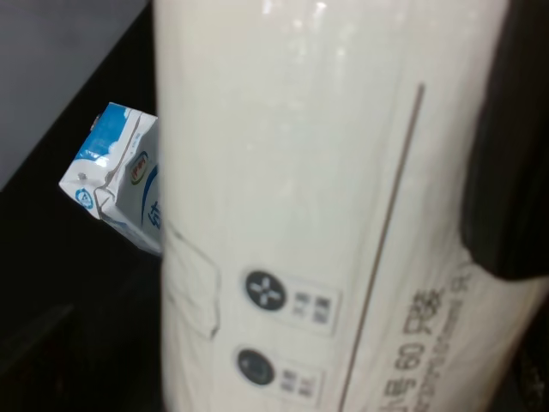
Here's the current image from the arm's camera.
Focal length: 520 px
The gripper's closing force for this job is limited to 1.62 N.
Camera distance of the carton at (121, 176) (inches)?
12.9 inches
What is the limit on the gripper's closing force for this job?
The closing force is limited to 1.62 N.
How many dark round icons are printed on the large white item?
Two
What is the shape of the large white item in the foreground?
It is roughly cylindrical, like a thick roll.
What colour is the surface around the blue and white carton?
Black
